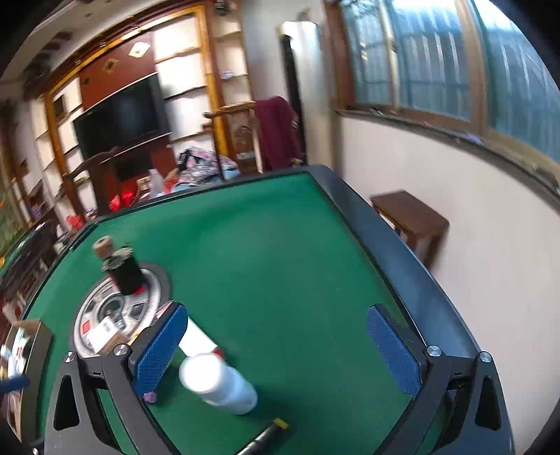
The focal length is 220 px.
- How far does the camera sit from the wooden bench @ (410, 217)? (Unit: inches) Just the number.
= 32.8
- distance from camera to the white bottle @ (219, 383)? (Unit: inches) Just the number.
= 4.2
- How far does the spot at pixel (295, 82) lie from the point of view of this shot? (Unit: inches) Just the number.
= 55.2
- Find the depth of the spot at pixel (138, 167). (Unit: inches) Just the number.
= 76.2
